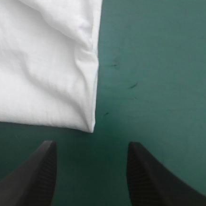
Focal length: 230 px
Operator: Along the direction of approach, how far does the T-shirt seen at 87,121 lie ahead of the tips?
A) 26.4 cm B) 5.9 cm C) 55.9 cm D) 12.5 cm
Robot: B
